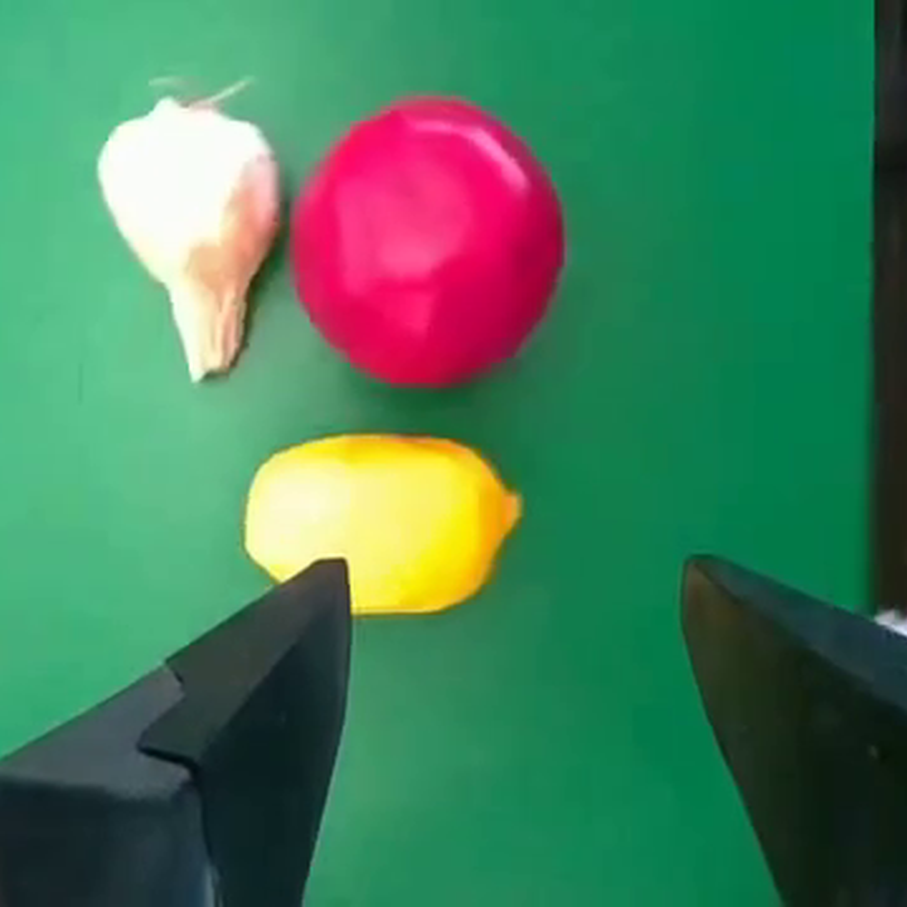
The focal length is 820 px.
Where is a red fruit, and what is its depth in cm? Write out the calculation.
Pixel: (429, 240)
Endpoints: (343, 354), (512, 135)
Size in the image = sqrt((512 - 343)^2 + (354 - 135)^2) = 277 px
Real size ≈ 6.5 cm
Depth = focal length * real size / size in the image = 820 * 6.5 / 277 = 19.2 cm
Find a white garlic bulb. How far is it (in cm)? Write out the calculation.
Pixel: (192, 205)
Endpoints: (157, 104), (246, 309)
Size in the image = sqrt((246 - 157)^2 + (309 - 104)^2) = 223 px
Real size ≈ 5.5 cm
Depth = focal length * real size / size in the image = 820 * 5.5 / 223 = 20.2 cm
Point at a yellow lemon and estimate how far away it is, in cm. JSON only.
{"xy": [379, 525], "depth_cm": 20.2}
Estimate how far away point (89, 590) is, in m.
0.240
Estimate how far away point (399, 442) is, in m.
0.212
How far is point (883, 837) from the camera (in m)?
0.065
